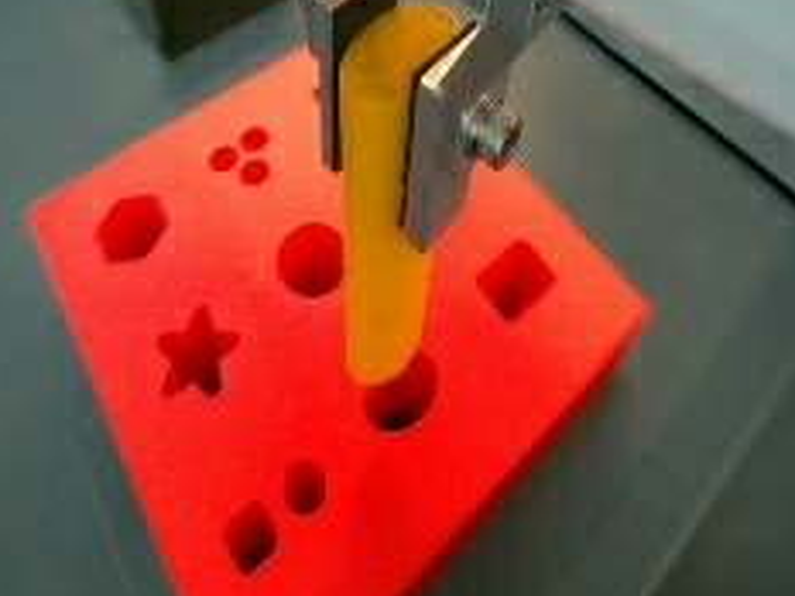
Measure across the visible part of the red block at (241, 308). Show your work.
Physical size ≈ 23.5 cm
Edge pixels: (100, 167), (466, 532)
Size in the image = √((466 − 100)² + (532 − 167)²) = 517 px
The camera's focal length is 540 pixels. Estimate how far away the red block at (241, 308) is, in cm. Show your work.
Depth = focal length × physical size / size in the image = 540 × 23.5 / 517 = 24.5 cm
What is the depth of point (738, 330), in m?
0.313
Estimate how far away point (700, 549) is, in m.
0.246
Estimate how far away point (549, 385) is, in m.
0.240
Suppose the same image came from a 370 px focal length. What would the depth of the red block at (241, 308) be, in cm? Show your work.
Depth = focal length × physical size / size in the image = 370 × 23.5 / 517 = 16.8 cm
